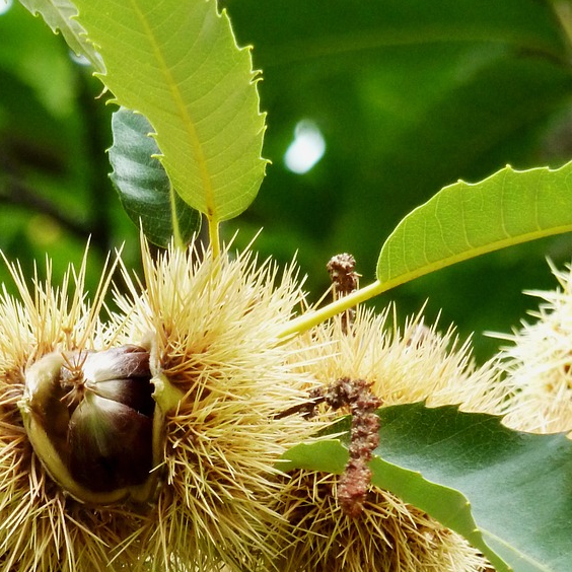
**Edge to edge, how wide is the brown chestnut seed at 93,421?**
0.9 inches.

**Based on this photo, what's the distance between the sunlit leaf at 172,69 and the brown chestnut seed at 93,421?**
2.6 inches.

